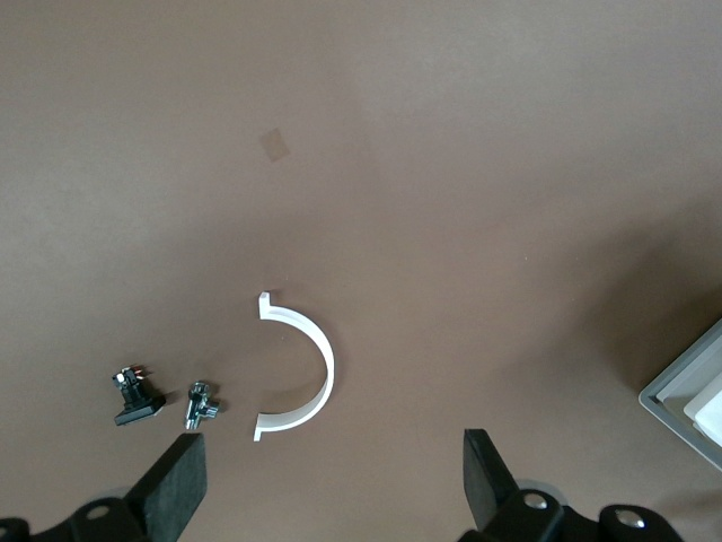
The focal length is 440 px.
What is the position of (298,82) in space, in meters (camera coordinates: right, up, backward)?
(-0.068, 0.199, -0.448)

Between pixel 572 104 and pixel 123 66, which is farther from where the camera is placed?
pixel 572 104

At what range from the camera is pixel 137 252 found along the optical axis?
0.49m

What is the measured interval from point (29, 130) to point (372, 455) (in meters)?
0.55

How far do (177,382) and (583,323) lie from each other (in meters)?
0.52

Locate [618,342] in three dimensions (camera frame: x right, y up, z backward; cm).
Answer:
(32.7, -8.6, -55.8)

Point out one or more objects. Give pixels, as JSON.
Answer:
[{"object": "half-ring", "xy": [329, 367]}]

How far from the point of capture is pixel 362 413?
0.57 m

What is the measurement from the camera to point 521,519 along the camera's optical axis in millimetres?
97

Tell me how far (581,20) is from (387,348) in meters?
0.41

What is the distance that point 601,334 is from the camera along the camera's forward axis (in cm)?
55.3

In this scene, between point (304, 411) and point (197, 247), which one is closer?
point (197, 247)

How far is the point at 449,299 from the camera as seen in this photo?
1.735ft

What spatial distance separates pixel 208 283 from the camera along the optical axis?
0.51 m

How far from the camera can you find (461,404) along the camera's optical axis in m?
0.57

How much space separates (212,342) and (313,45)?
352 millimetres

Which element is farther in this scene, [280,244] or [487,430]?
[487,430]

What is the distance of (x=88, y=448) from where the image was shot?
1.859 ft
